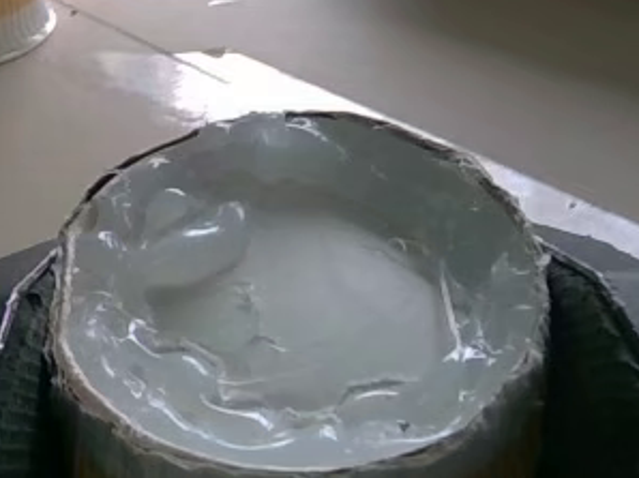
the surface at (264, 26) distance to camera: 13.6 inches
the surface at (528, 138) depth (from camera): 10.9 inches
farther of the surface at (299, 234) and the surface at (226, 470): The surface at (299, 234)
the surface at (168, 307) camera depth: 3.4 inches
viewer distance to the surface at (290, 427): 2.9 inches
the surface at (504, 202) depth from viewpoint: 3.6 inches
